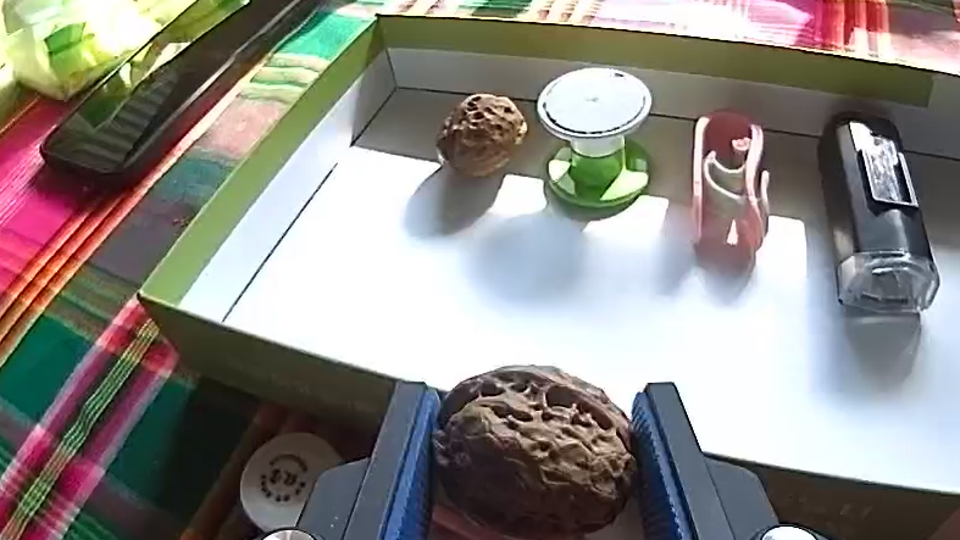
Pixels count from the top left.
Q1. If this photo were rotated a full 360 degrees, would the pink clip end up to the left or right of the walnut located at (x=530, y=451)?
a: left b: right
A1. b

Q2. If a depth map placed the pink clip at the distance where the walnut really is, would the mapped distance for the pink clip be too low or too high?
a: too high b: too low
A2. b

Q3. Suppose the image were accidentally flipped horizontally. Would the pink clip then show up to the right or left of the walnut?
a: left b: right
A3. a

